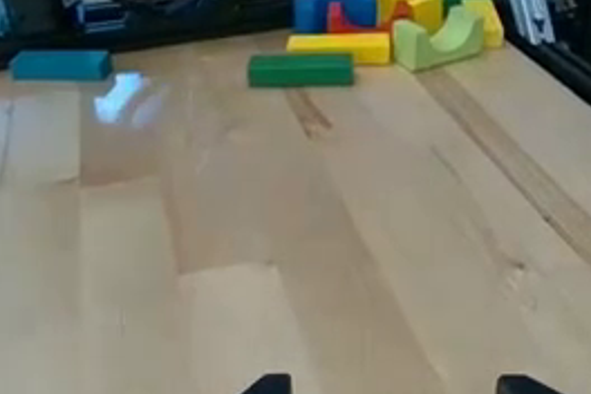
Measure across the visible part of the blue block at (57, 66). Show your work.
Physical size ≈ 7.6 cm
Endpoints: (12, 66), (110, 66)
Size in pixels = 110 - 12 = 98 px
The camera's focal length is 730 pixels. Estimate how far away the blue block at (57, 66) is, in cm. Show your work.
Distance = focal length × physical size / size in pixels = 730 × 7.6 / 98 = 56.6 cm
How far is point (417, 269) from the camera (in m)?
0.348
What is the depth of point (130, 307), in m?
0.337
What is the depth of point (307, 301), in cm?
33.4
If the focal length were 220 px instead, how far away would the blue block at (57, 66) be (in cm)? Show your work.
Distance = focal length × physical size / size in pixels = 220 × 7.6 / 98 = 17.1 cm
